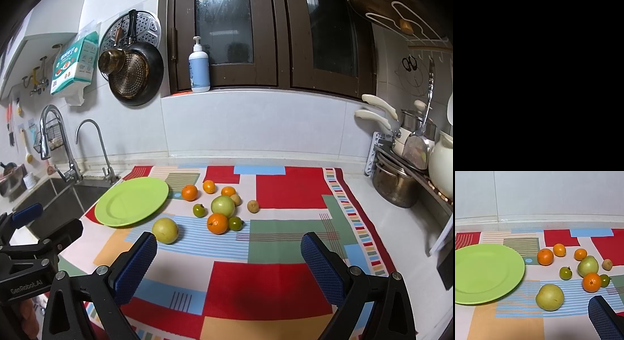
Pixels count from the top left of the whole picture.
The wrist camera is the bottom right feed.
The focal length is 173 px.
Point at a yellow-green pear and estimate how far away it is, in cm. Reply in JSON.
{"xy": [550, 297], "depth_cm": 28.4}
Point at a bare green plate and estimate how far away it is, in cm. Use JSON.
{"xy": [478, 273], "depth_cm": 40.0}
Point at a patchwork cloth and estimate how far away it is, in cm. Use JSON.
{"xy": [508, 335], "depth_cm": 26.1}
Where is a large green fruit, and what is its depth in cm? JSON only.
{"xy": [587, 266], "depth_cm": 34.9}
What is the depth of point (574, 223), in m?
0.55
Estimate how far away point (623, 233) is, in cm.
52.1
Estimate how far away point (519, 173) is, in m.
0.49
